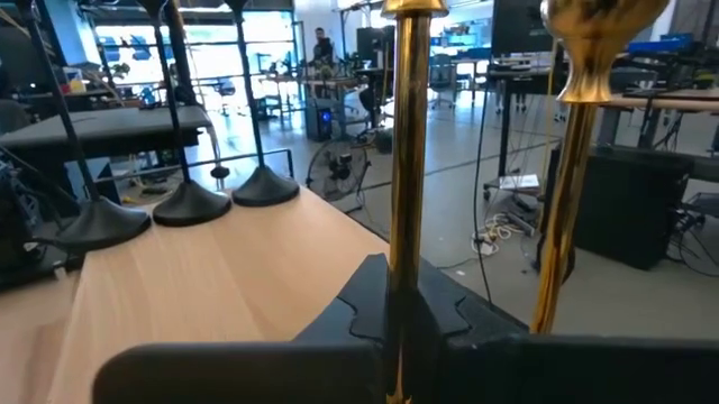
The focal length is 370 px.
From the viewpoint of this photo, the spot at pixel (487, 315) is 6.6 cm away.
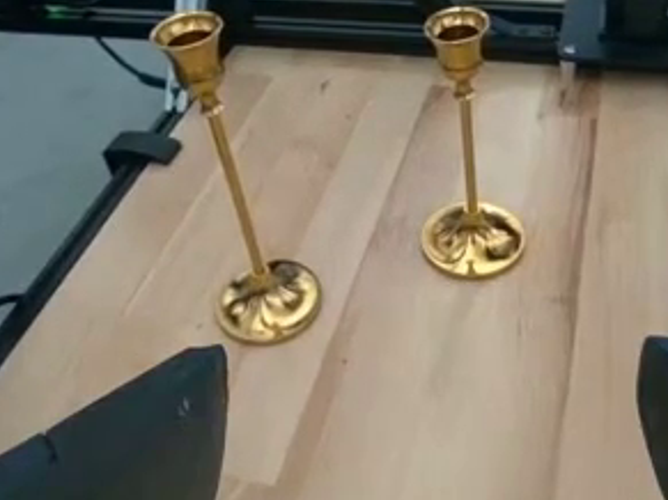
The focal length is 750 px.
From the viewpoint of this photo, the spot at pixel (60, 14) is 76.4 cm away.
